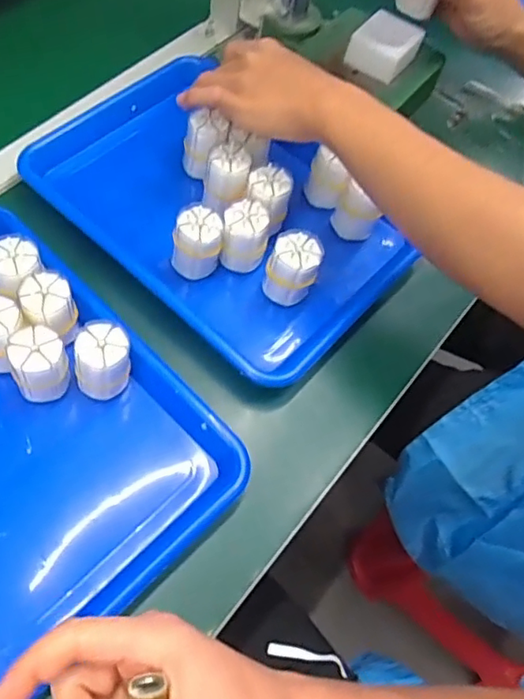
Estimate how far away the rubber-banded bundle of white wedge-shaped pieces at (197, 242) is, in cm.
48.5
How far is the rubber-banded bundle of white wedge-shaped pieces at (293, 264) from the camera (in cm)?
47.5
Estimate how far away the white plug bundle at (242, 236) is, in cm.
49.1
